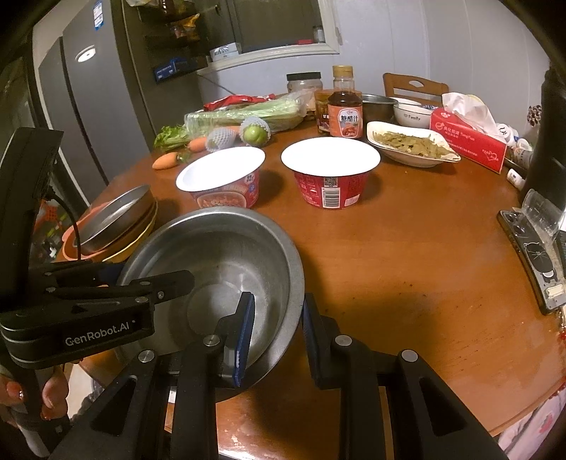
1. Could you tell me how far apart the bowl at (226, 248) and the surface at (427, 314) really are (mm)? Answer in a sentence.
The estimated distance from the surface at (427, 314) to the bowl at (226, 248) is 171 mm.
2. Which has the lower depth value, the surface at (208, 250) or the surface at (427, 314)? Answer in a sentence.
Of the surface at (208, 250) and the surface at (427, 314), the shallower in depth is the surface at (427, 314).
3. Find the depth of the bowl at (226, 248). Measure in mm. Answer in a sentence.
In camera coordinates, the bowl at (226, 248) has a depth of 178 mm.
4. So how far is the round wooden table at (407, 255) from the surface at (176, 100) (mm)? Answer in a sentence.
The round wooden table at (407, 255) and the surface at (176, 100) are 1330 mm apart.
5. I need to know: is the round wooden table at (407, 255) over 100 mm from the camera? Answer yes or no.
Yes.
6. From where the camera sits, does the surface at (372, 316) lie nearer than the surface at (176, 100)? Answer yes or no.
Yes.
7. Which is closer to where the photo was taken from, the surface at (246, 105) or the surface at (272, 73)? Answer in a sentence.
Of the surface at (246, 105) and the surface at (272, 73), the lower depth value goes to the surface at (246, 105).
8. How long would a straight line from the surface at (372, 316) to the surface at (272, 73) be (mm)? Answer in a sentence.
The surface at (372, 316) and the surface at (272, 73) sit about 1448 mm from each other.
